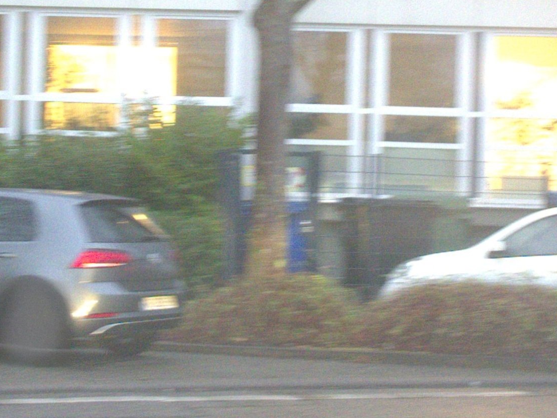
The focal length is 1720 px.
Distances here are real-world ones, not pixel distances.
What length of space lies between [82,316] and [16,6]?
561 inches

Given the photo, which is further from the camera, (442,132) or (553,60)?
(553,60)

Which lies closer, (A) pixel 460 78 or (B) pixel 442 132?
(B) pixel 442 132

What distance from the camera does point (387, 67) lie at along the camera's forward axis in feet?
110

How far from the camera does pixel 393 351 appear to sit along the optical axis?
50.1 ft

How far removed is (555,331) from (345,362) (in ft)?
6.19

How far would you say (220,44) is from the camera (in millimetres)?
32510

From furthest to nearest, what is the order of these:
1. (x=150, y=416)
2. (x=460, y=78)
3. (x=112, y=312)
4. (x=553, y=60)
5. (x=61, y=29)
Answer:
(x=460, y=78) → (x=553, y=60) → (x=61, y=29) → (x=112, y=312) → (x=150, y=416)

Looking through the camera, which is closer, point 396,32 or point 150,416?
point 150,416

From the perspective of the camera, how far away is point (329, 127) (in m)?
28.9

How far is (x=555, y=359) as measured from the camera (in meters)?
14.8

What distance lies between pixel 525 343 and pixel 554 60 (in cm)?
1609

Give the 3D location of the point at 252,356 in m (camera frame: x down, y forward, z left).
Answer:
(1.31, 15.48, 0.23)

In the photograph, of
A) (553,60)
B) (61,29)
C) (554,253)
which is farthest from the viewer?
(553,60)

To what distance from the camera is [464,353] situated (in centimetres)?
1516

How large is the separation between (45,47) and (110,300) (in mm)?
19506

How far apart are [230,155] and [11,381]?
32.5 feet

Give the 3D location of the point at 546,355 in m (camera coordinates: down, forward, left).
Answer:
(1.24, 14.85, -2.29)

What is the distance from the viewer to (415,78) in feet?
110

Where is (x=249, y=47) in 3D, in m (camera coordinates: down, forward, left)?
(-2.53, 27.12, 0.46)

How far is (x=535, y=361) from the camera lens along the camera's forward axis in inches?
582

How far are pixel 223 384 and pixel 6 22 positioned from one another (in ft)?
62.7

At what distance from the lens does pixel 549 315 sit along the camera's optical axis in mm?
15342
